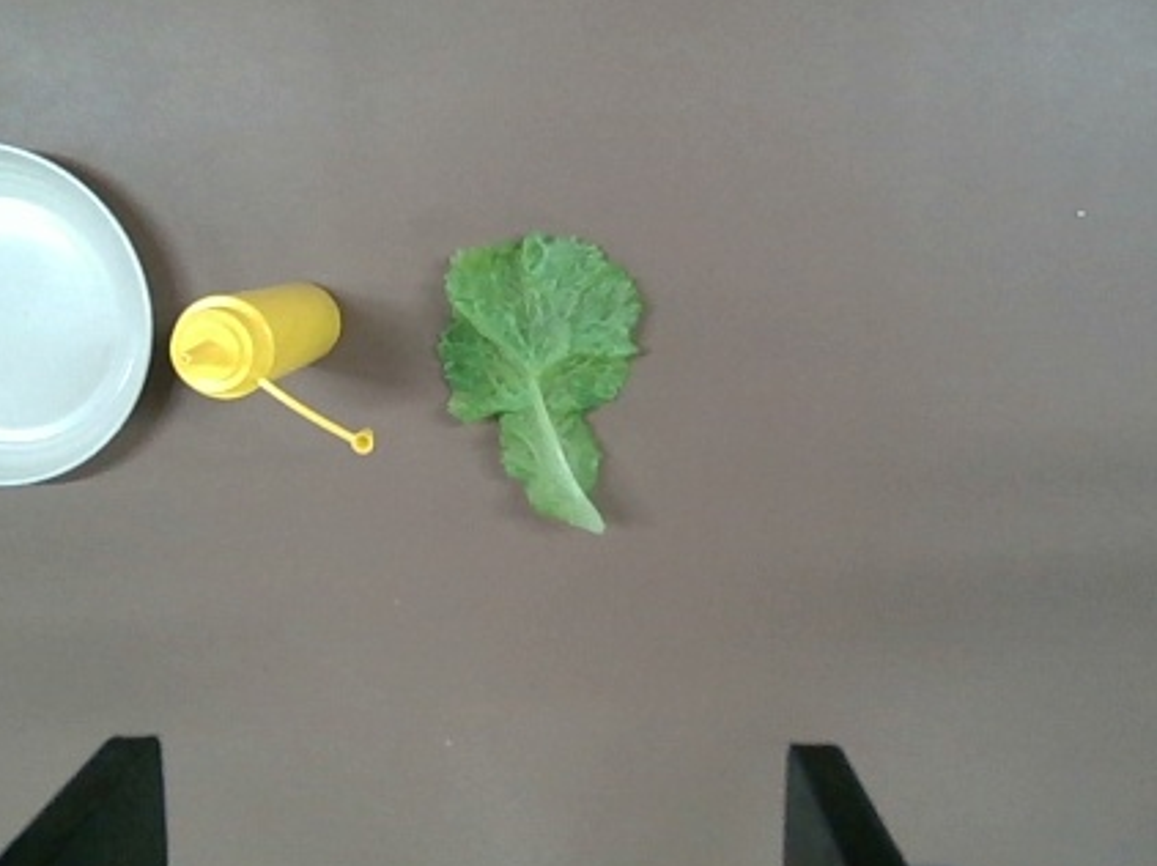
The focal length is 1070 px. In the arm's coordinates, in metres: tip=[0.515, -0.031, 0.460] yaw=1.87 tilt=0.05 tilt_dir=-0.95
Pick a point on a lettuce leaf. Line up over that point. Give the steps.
Lettuce leaf: at (538, 349)
Going straight down, the gripper lands at: (567, 383)
Error right in the image ≈ -0.016 m
Error up in the image ≈ 0.021 m
Image right, in the arm's axes = (cos(yaw), sin(yaw)) = (cos(1.87), sin(1.87)) = (-0.295, 0.956)
Image up, in the arm's axes = (-sin(yaw), cos(yaw)) = (-0.956, -0.295)
Move = error right × image right + error up × image up = -0.016 × (-0.295, 0.956) + 0.021 × (-0.956, -0.295) = (-0.015, -0.021) m
Target = tip + move = (0.515, -0.031) + (-0.015, -0.021) = (0.500, -0.052) m
Length of the move = √((-0.015)² + (-0.021)²) = 0.026 m
Lined up already (within 0.02 m)? 0.026 ≥ 0.02, so no
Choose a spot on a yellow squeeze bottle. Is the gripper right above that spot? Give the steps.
Yellow squeeze bottle: at (239, 338)
Going straight down, the gripper lands at: (567, 383)
Error right in the image ≈ -0.143 m
Error up in the image ≈ 0.039 m
Image right, in the arm's axes = (cos(yaw), sin(yaw)) = (cos(1.87), sin(1.87)) = (-0.295, 0.956)
Image up, in the arm's axes = (-sin(yaw), cos(yaw)) = (-0.956, -0.295)
Move = error right × image right + error up × image up = -0.143 × (-0.295, 0.956) + 0.039 × (-0.956, -0.295) = (0.005, -0.148) m
Target = tip + move = (0.515, -0.031) + (0.005, -0.148) = (0.520, -0.179) m
Length of the move = √(0.005² + (-0.148)²) = 0.148 m
Lined up (within 0.02 m)? 0.148 ≥ 0.02, so no
